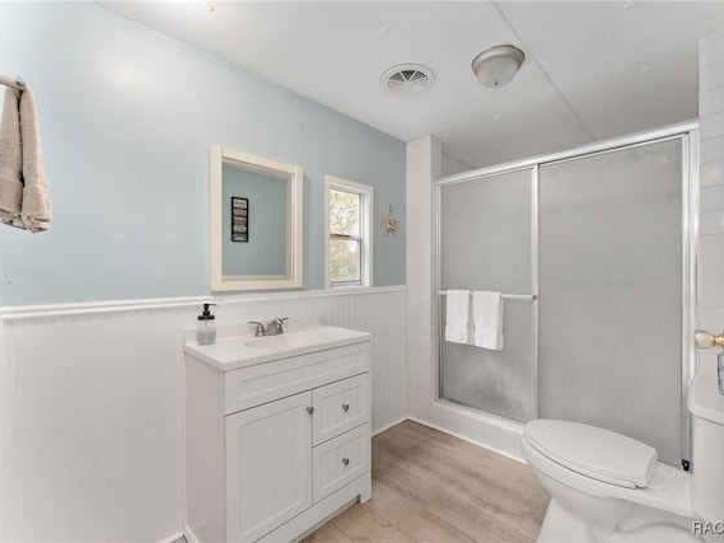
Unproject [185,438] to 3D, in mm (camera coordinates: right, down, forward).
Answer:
(-797, 759, 1545)

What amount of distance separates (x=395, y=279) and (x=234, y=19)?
181 cm

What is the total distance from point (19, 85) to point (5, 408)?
3.47 feet

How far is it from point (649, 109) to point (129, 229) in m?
3.01

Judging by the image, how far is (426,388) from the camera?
253 centimetres

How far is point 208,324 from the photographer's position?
5.12 feet

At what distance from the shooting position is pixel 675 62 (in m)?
1.56

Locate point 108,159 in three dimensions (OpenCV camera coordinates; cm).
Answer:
(-101, -45, 138)

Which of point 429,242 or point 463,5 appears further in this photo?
point 429,242

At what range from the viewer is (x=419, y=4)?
1306 mm

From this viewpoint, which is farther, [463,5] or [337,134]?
[337,134]

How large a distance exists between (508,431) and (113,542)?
2058 mm

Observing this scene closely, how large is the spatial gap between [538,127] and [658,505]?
2287 millimetres

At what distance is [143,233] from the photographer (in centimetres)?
146

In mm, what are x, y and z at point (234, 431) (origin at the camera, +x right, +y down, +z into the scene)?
(-478, 610, 1280)

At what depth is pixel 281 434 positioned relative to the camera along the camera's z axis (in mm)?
1411

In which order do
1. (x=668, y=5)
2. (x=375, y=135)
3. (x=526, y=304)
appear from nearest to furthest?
(x=668, y=5), (x=526, y=304), (x=375, y=135)

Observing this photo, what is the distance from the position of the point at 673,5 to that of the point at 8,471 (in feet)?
9.70

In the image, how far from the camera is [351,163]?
226 cm

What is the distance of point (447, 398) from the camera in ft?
8.30

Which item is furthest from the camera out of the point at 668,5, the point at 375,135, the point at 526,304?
the point at 375,135

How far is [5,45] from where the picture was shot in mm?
1175

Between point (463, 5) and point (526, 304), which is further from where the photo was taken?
point (526, 304)
